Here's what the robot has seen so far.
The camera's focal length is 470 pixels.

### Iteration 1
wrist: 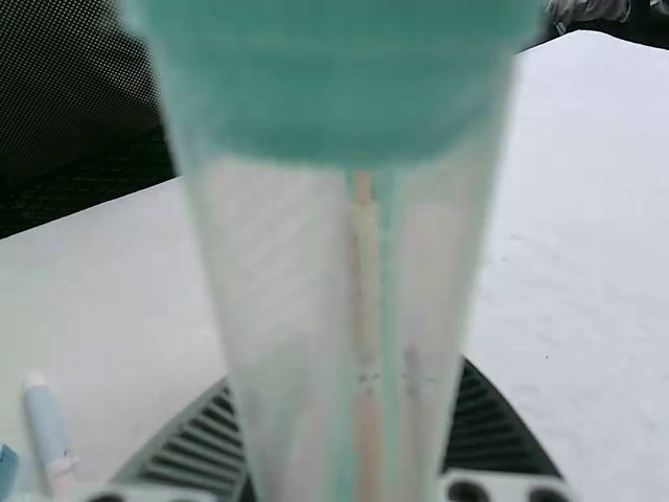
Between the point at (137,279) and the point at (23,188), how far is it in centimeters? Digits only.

44.1

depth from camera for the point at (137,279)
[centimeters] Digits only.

34.7


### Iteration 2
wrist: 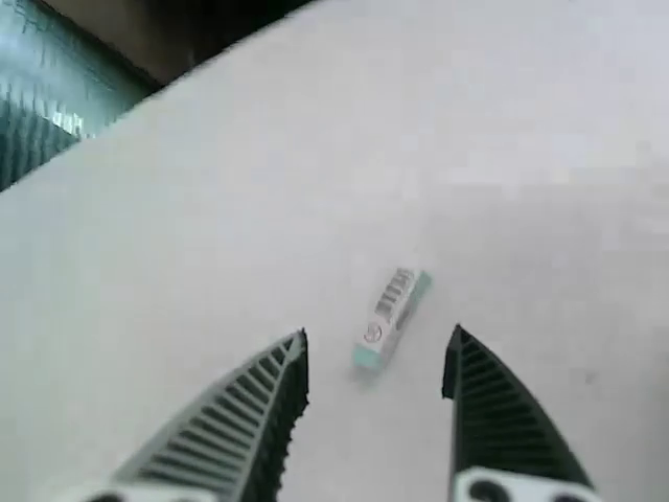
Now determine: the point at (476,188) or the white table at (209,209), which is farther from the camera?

white table at (209,209)

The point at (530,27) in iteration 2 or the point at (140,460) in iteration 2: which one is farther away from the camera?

point at (530,27) in iteration 2

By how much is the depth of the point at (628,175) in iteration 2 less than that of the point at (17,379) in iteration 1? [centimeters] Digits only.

5.1

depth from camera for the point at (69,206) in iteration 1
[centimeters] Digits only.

68.6

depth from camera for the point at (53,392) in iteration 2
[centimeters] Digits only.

34.3

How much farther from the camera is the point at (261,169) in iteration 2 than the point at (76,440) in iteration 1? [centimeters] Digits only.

8.9

